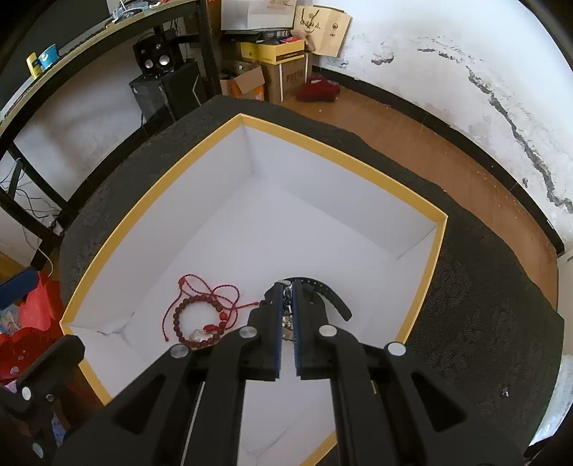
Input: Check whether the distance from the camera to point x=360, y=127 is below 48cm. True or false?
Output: False.
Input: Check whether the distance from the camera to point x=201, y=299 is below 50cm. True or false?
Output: True.
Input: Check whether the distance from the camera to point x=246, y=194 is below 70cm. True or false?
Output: True.
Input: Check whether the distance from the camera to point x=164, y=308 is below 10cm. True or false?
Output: False.
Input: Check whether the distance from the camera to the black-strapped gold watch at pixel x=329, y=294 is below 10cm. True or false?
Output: False.
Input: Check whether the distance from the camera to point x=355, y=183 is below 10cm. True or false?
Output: False.
